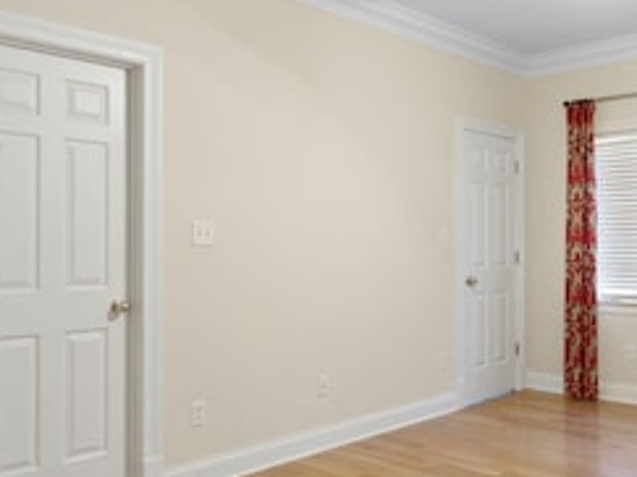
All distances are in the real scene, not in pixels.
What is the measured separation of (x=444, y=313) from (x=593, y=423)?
130 cm

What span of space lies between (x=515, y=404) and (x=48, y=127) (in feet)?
12.5

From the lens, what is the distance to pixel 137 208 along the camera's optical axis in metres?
3.67

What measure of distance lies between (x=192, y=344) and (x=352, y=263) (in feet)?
4.09

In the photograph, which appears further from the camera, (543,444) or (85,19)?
(543,444)

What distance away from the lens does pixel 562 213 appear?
574 cm

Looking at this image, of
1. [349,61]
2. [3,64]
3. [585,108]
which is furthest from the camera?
[585,108]

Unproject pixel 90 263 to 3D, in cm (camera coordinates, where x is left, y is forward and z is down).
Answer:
(103, 359, 12)

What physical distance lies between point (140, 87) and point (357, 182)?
1.56 metres

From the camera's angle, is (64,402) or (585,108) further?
(585,108)

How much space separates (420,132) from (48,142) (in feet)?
8.40

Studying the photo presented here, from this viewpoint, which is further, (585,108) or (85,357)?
(585,108)

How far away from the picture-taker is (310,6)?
14.3 feet

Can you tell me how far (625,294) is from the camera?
538 cm

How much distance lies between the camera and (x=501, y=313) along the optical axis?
586 centimetres

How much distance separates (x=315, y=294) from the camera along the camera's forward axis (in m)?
4.44

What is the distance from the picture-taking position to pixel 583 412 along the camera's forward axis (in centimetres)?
509

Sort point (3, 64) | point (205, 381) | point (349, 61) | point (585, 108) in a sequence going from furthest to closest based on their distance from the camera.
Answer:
1. point (585, 108)
2. point (349, 61)
3. point (205, 381)
4. point (3, 64)

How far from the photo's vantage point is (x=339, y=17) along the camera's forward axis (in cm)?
454

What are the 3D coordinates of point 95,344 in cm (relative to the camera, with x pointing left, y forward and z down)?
(101, 362, 50)

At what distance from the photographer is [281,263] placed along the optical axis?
4251 millimetres

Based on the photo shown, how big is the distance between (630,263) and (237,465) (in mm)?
3311

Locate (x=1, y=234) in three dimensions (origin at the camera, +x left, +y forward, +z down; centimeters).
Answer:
(131, 331, -2)
